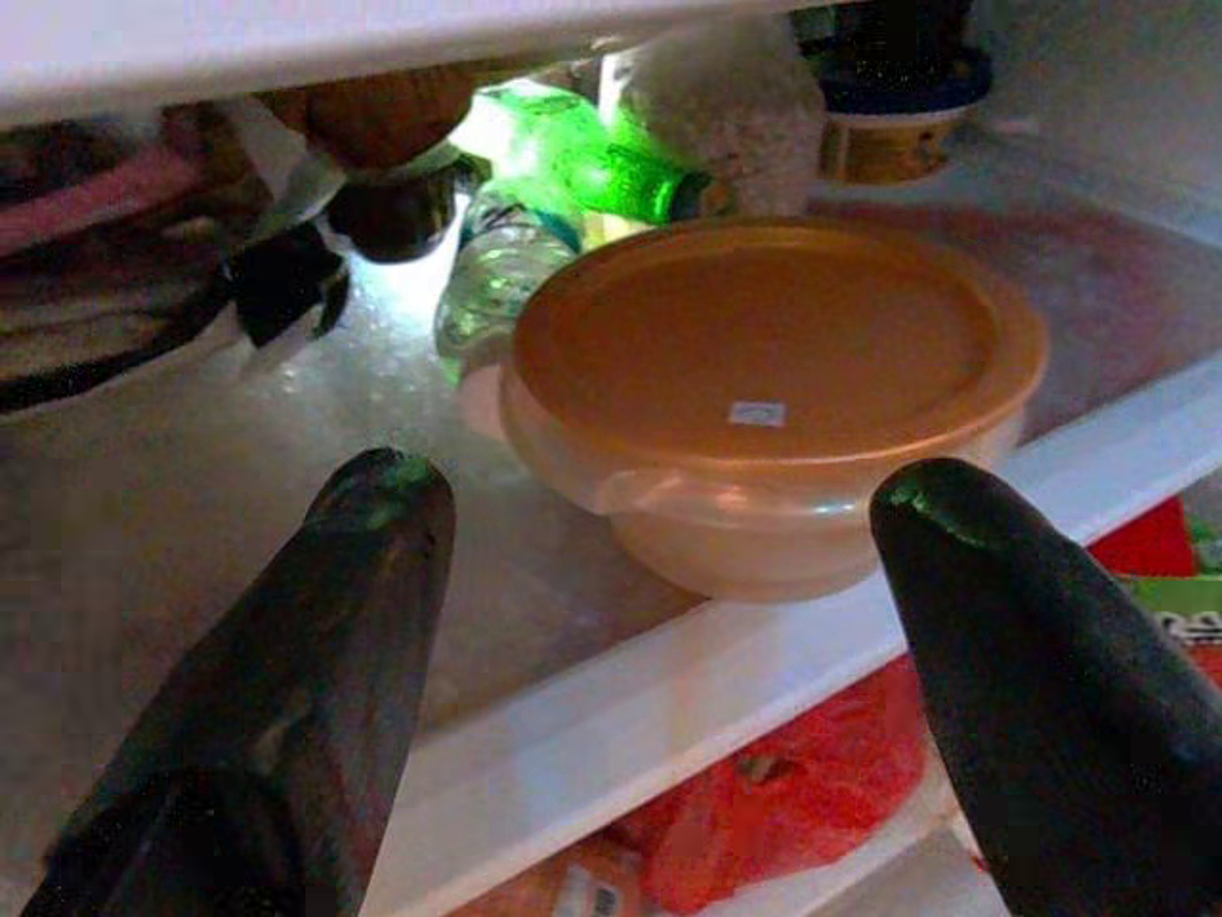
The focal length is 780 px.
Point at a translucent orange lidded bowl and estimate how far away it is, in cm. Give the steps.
Location: (764, 392)
Opposite edges: (501, 409), (1024, 409)
Apparent size = 1024 − 501 = 523 px
Actual size ≈ 11.9 cm
Distance from the camera = focal length × actual size ÷ apparent size = 780 × 11.9 ÷ 523 = 17.7 cm
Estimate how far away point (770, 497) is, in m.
0.156
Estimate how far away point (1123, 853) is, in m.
0.058
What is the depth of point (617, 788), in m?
0.156
